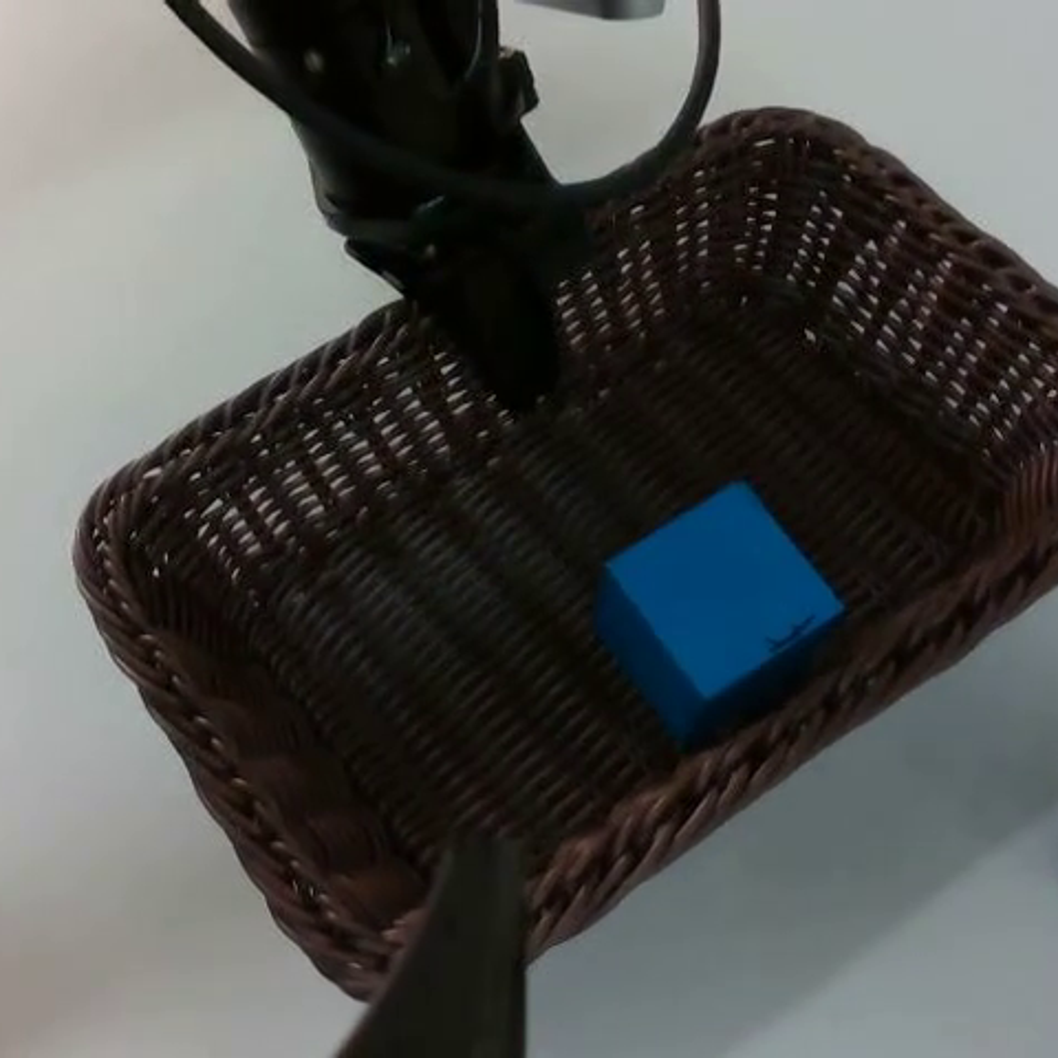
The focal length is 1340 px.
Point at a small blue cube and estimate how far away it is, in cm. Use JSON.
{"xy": [715, 611], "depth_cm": 37.7}
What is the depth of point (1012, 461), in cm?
43.9
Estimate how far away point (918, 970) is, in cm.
39.1
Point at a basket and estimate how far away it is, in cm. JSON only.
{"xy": [338, 585], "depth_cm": 45.0}
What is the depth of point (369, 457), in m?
0.45
